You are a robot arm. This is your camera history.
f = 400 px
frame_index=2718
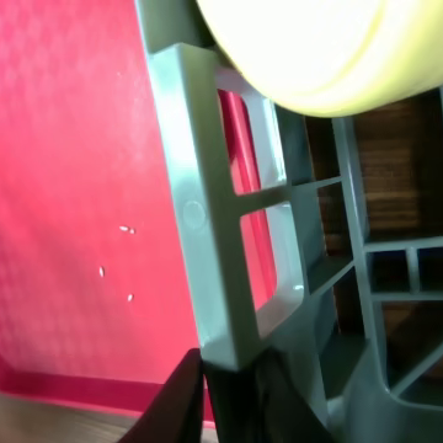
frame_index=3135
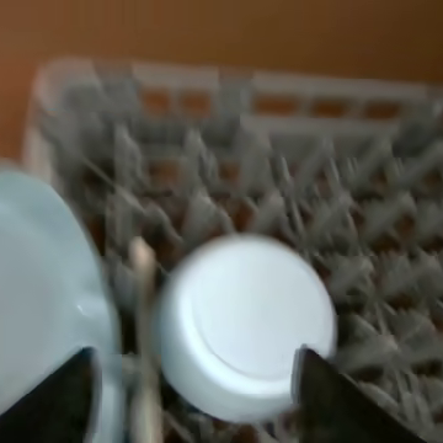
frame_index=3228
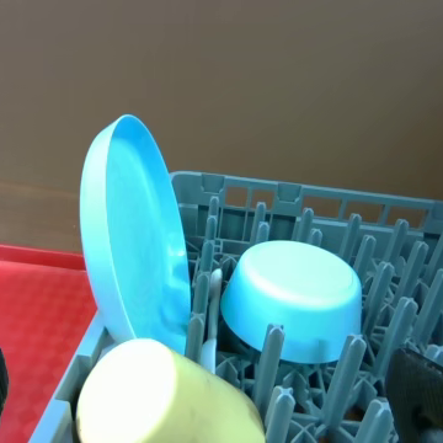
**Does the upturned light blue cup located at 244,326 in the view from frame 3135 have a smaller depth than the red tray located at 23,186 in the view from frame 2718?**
Yes

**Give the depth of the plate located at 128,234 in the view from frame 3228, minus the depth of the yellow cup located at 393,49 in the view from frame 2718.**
9.6 in

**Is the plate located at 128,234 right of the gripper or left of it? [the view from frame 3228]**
Left

